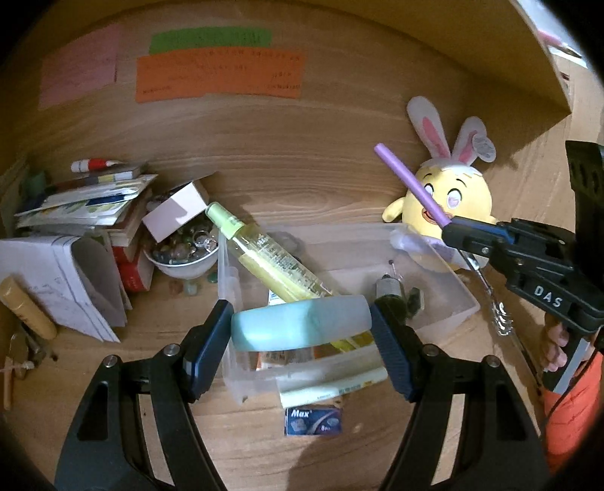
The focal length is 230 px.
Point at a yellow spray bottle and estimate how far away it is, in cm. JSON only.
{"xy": [272, 260], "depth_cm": 20.5}
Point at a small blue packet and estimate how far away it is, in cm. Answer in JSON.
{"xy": [313, 420], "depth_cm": 15.7}
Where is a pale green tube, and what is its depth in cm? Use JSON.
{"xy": [332, 385], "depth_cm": 18.0}
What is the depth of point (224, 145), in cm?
26.1
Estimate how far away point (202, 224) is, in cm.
26.2
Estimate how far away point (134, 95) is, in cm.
17.8
